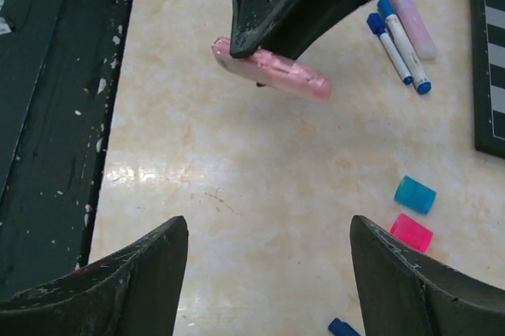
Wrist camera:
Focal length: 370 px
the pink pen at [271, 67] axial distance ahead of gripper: 0.09 m
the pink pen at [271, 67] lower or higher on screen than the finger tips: higher
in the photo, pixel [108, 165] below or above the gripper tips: above
